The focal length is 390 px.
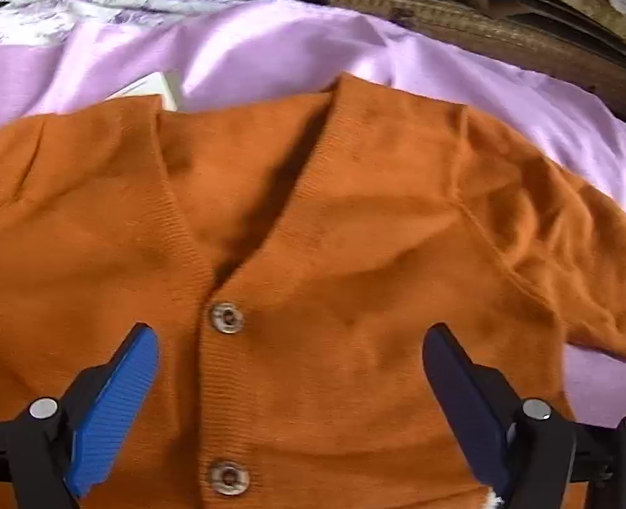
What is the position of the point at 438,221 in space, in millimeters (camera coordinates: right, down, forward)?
(63, -16, 188)

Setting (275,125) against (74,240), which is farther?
(275,125)

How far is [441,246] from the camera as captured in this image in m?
0.182

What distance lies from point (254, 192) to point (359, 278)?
0.198ft

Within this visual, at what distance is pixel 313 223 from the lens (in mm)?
169

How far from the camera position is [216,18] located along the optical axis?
9.06 inches

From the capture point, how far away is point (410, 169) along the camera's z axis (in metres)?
0.192

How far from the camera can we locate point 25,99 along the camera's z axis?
0.198m

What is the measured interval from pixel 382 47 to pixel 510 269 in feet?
0.512

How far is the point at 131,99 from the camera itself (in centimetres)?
19.4

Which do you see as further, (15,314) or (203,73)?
(203,73)

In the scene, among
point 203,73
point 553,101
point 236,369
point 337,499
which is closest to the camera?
point 337,499

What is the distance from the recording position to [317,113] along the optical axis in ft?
0.626

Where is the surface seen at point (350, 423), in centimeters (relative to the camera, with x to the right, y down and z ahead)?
(1.4, 6.0, 13.0)

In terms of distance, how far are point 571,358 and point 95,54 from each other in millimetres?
349

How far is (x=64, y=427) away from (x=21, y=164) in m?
0.177

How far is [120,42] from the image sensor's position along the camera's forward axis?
23.1 cm

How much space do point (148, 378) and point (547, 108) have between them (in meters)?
0.289

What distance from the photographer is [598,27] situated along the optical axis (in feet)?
1.177

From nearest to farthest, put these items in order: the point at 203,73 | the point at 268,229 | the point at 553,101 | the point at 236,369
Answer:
the point at 236,369 → the point at 268,229 → the point at 203,73 → the point at 553,101

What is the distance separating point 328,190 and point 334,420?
0.326 ft

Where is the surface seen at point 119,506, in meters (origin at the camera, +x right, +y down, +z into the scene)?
(-0.061, 0.084, 0.097)

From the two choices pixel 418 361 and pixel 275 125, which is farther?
pixel 275 125
